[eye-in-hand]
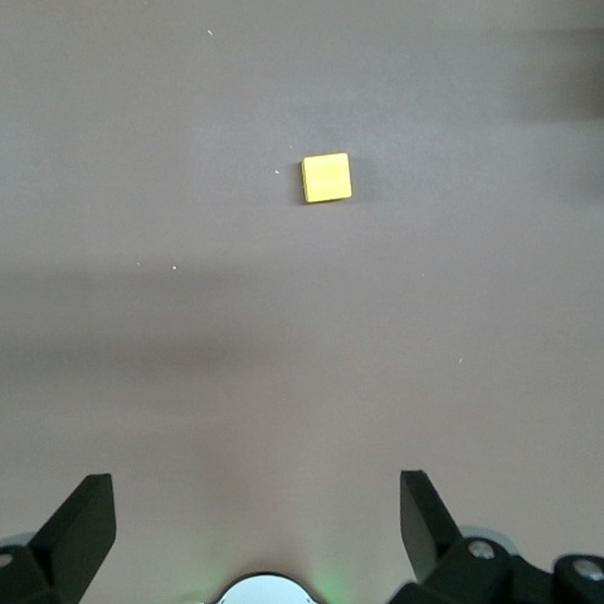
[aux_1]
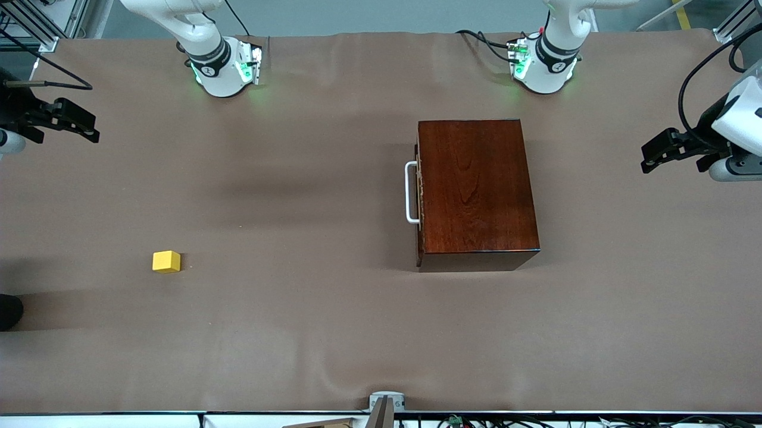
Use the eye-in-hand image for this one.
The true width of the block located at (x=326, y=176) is 2.1 inches.
